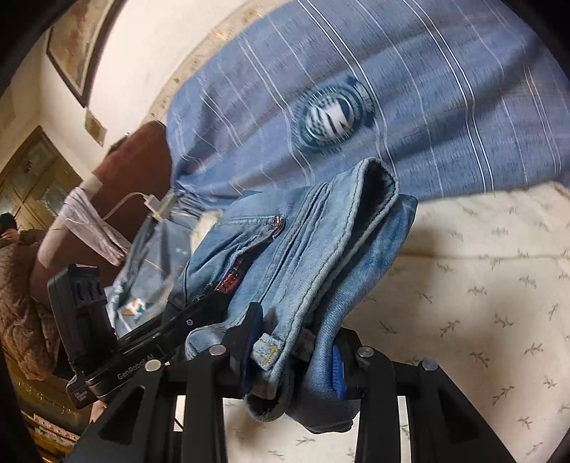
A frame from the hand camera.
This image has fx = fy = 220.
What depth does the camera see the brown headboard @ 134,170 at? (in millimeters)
783
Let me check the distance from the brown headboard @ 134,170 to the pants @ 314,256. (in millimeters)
1037
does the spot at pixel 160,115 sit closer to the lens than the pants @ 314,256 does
no
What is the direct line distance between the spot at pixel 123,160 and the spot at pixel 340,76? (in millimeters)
970
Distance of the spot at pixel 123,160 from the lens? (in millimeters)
740
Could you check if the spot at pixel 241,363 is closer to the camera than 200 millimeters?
yes
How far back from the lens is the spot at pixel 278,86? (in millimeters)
332
